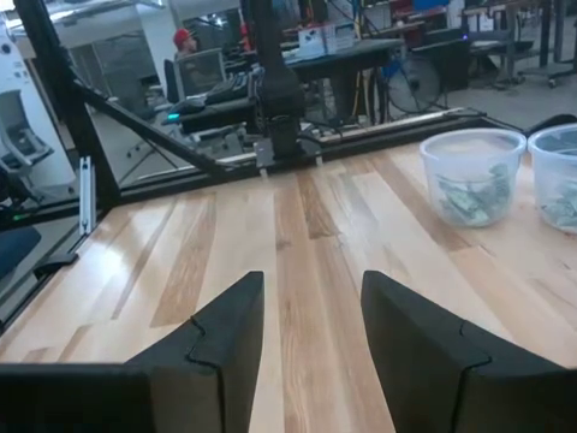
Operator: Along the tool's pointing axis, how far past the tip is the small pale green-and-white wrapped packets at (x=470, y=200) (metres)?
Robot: 0.297 metres forward.
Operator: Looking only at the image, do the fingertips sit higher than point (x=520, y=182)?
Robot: No.
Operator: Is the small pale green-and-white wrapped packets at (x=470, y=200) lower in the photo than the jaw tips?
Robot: No.
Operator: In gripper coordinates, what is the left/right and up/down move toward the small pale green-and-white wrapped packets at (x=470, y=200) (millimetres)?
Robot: The gripper should go 194 millimetres to the right and 71 millimetres down.
